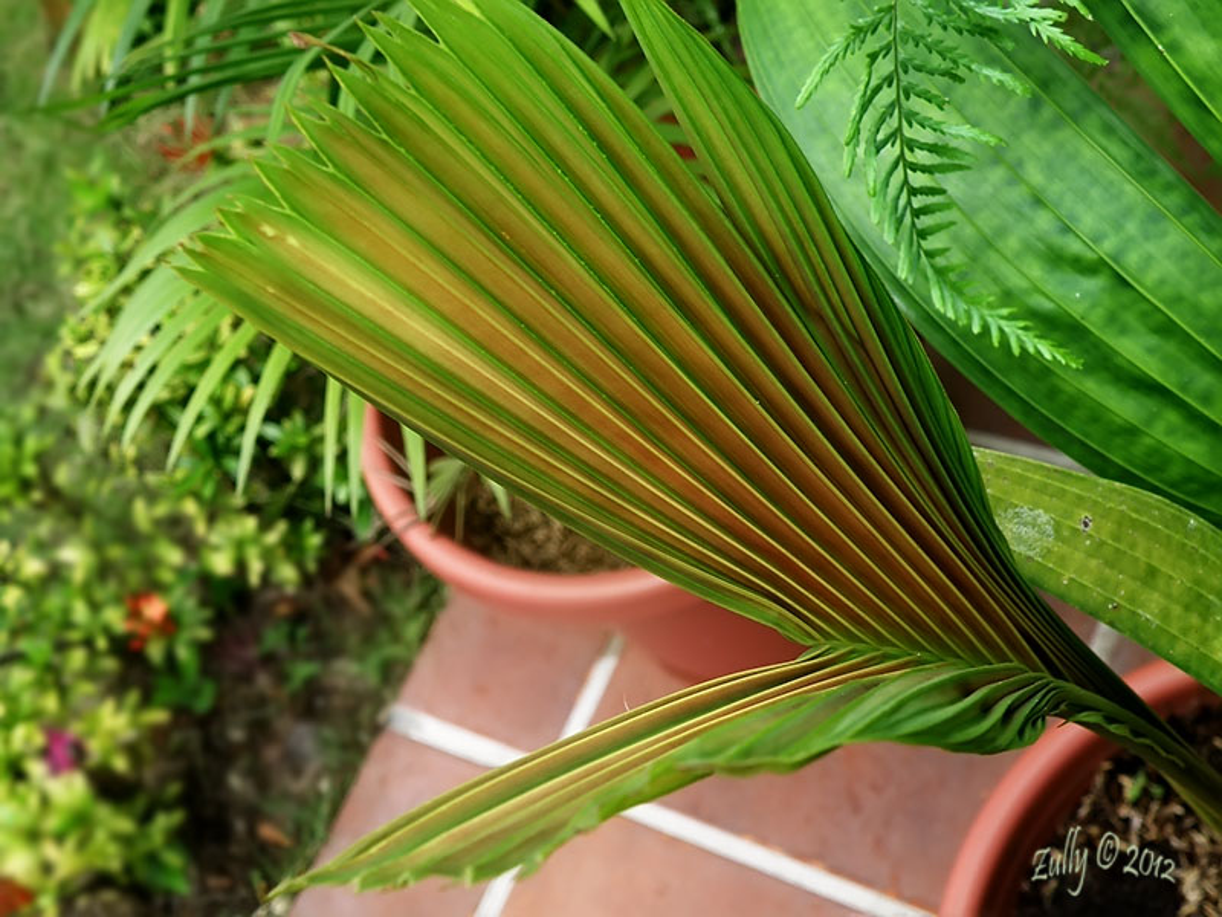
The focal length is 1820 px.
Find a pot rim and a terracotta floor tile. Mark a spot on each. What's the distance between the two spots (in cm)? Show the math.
Pot rim: at (477, 564), depth ≈ 133.8 cm
Terracotta floor tile: at (501, 674), depth ≈ 165.1 cm
Offset across the image ≈ 11.8 cm
Depth offset = 165.1 − 133.8 = 31.3 cm
Distance = √(offset across the image² + depth offset²) = √(11.8² + 31.3²) = 33.5 cm
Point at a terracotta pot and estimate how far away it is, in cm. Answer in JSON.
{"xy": [579, 593], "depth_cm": 131.7}
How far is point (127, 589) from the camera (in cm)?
168.2
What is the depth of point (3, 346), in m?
1.92
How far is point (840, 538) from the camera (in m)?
0.88
